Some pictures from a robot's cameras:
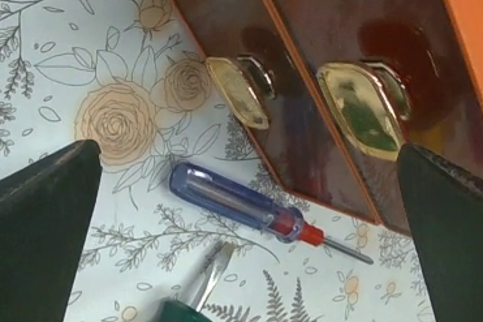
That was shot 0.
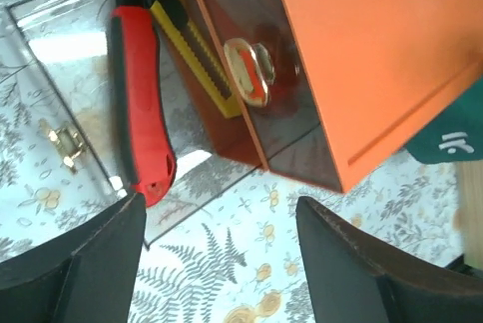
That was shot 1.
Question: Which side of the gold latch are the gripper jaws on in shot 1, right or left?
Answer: right

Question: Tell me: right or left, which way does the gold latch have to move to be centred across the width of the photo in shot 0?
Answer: left

